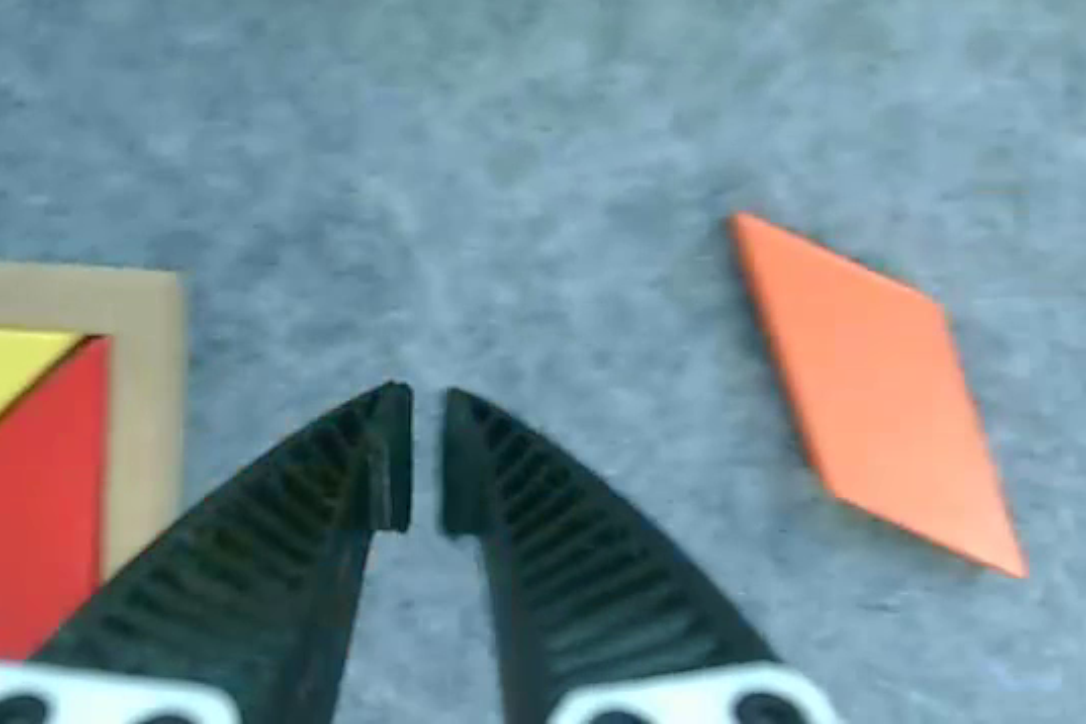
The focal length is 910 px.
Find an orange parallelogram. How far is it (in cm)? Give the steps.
Location: (872, 393)
Edge pixels: (798, 424), (960, 368)
Size in pixels = √((960 − 798)² + (424 − 368)²) = 171 px
True size ≈ 2.8 cm
Distance from the camera = focal length × true size / size in pixels = 910 × 2.8 / 171 = 14.9 cm
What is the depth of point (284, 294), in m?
0.159
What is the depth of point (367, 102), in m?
0.156
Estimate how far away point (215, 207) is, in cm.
15.8
